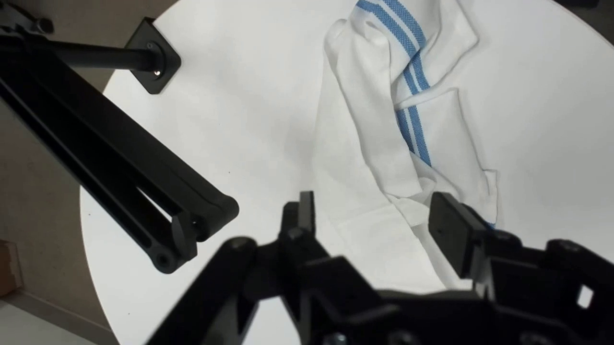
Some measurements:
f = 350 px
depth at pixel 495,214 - 40.7 centimetres
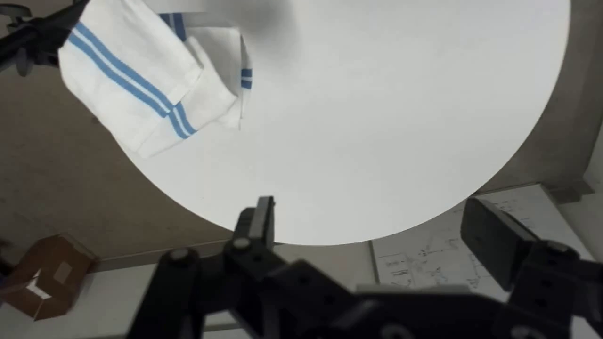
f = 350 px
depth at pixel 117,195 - 179.9 centimetres
